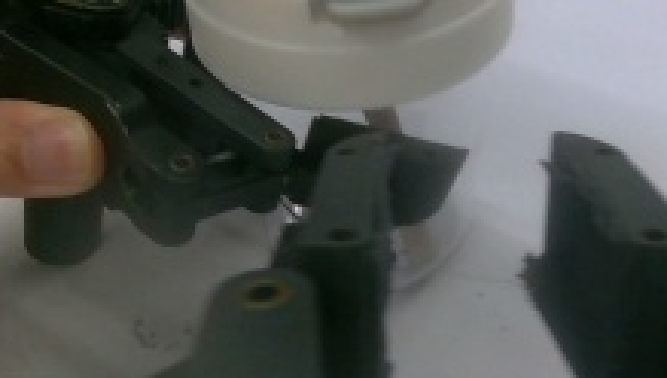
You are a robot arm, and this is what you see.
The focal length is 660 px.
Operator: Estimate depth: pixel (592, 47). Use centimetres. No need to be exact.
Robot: 30 cm
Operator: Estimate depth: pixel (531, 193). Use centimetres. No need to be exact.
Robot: 24 cm
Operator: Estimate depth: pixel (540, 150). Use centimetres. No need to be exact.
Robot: 25 cm
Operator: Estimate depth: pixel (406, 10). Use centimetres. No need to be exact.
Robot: 13 cm
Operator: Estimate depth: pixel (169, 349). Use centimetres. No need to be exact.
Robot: 21 cm
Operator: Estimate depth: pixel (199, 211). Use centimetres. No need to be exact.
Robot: 14 cm
